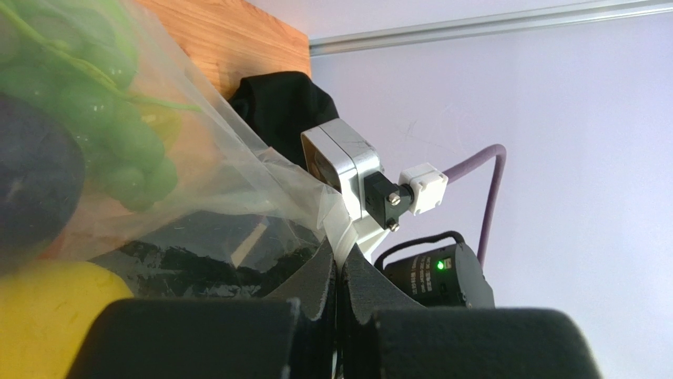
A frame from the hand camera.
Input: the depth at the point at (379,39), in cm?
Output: Around 71.6 centimeters.
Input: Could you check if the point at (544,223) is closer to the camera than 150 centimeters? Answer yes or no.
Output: Yes.
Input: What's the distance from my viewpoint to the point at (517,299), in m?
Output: Around 0.776 meters.
